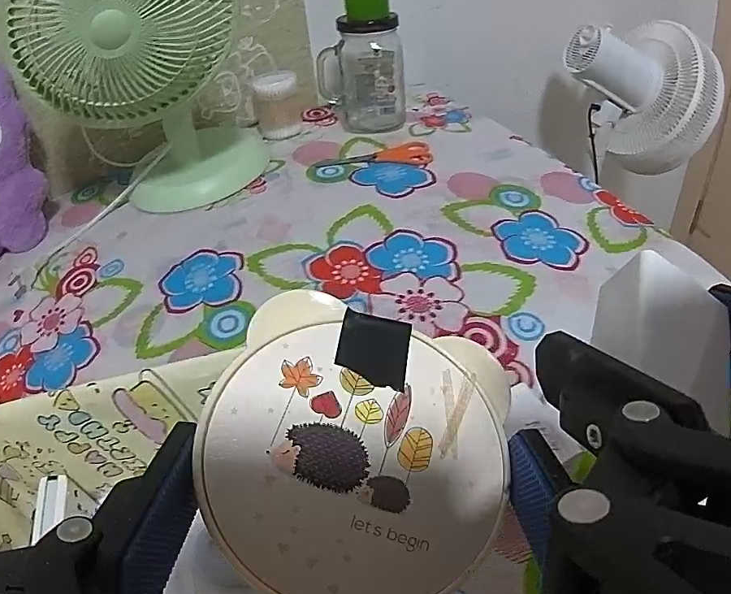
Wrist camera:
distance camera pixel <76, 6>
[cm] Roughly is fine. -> 30 cm.
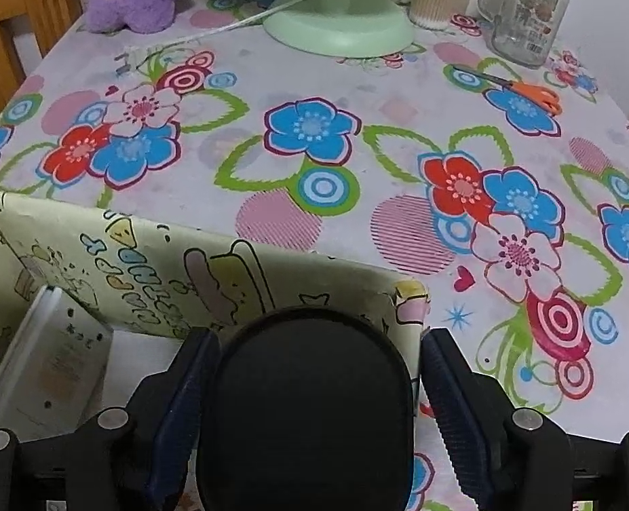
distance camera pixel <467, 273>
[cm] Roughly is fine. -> 25 cm.
